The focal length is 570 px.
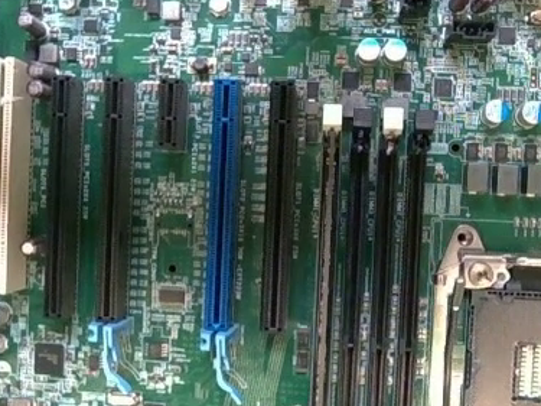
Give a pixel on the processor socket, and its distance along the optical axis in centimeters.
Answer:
(537, 372), 20.0 centimeters

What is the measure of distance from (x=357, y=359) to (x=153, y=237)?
8.9 cm

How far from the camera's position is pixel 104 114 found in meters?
0.210

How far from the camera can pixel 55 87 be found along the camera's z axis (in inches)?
8.33

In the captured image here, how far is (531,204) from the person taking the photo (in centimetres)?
20.2

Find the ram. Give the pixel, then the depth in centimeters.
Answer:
[328,301], 20.7 centimeters

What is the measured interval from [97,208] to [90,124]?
0.032m

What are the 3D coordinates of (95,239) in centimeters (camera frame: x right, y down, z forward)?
(-6.7, 1.4, 21.8)

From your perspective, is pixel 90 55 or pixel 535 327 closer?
pixel 535 327

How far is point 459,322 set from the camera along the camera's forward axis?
20.4 centimetres

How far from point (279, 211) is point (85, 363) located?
9.6 centimetres

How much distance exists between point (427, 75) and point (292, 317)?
4.00 inches

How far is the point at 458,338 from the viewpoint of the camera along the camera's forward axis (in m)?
0.203

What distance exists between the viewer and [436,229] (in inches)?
8.10

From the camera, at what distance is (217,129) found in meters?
0.205

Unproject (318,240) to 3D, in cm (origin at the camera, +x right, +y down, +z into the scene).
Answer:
(1.8, 1.4, 21.0)

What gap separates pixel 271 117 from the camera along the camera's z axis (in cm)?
20.4
